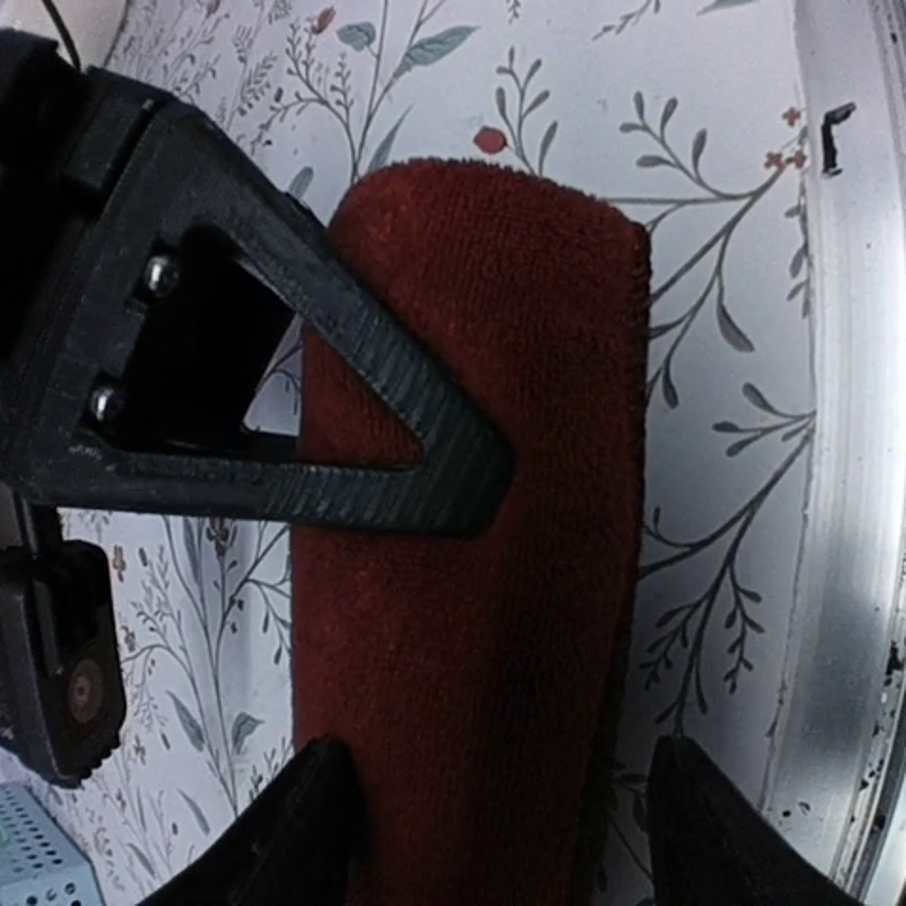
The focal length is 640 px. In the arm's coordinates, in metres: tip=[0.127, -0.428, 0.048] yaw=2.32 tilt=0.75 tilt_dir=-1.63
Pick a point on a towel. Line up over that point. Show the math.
Towel: pixel (463, 659)
Where the gripper would land: (500, 769)
Offset right in the image ~ -0.006 m
Offset up in the image ~ 0.019 m
Image right, in the arm's axes = (cos(yaw), sin(yaw)) = (cos(2.32), sin(2.32)) = (-0.681, 0.732)
Image up, in the arm's axes = (-sin(yaw), cos(yaw)) = (-0.732, -0.681)
Move = offset right * image right + offset up * image up = -0.006 * (-0.681, 0.732) + 0.019 * (-0.732, -0.681) = (-0.010, -0.017) m
Target = tip + move = (0.127, -0.428) + (-0.010, -0.017) = (0.117, -0.445) m
Distance to move = sqrt((-0.010)**2 + (-0.017)**2) = 0.01972 m
Lined up to begin with (within 0.02 m)? 0.01972 < 0.02, so yes
